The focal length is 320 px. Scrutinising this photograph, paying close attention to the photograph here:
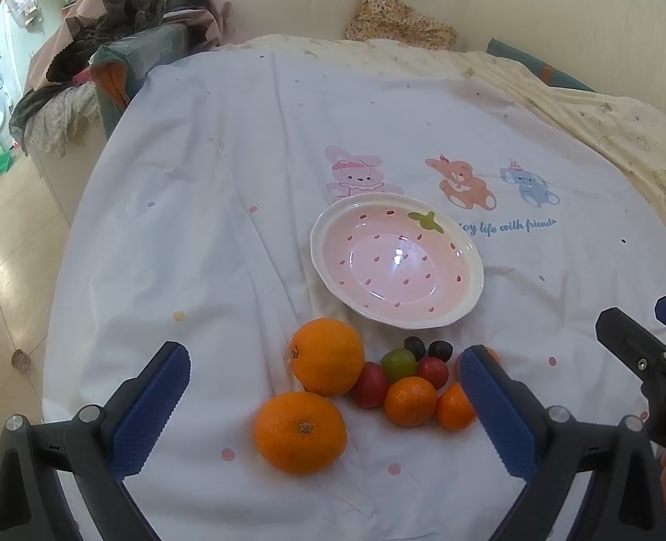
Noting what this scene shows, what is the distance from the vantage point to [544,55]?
0.961 metres

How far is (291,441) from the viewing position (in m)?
0.175

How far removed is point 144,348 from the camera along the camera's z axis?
225mm

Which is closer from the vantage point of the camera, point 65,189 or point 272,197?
point 272,197

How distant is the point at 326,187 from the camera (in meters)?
0.423

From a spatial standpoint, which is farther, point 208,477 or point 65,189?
point 65,189

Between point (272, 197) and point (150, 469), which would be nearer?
point (150, 469)

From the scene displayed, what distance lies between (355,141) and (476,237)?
0.855 feet

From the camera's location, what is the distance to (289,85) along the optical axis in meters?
0.584

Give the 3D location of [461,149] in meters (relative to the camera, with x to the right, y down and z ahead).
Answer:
(0.248, -0.228, 0.539)

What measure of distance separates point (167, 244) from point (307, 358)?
0.644ft

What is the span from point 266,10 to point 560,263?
155.2 centimetres

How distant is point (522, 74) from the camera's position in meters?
0.902

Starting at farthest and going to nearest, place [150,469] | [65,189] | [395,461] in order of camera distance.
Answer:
[65,189]
[395,461]
[150,469]

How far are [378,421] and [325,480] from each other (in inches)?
2.59

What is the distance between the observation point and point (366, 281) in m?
0.338

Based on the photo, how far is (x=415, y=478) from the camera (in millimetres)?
200

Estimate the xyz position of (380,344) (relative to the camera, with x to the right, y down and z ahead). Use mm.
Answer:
(44, 69, 287)

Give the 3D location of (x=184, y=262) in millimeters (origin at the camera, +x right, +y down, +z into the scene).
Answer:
(-147, -7, 290)

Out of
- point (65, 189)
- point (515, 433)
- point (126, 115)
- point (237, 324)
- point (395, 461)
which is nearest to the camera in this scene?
point (515, 433)

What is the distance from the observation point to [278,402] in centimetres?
19.7

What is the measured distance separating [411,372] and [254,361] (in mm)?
132

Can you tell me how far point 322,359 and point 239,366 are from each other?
70mm
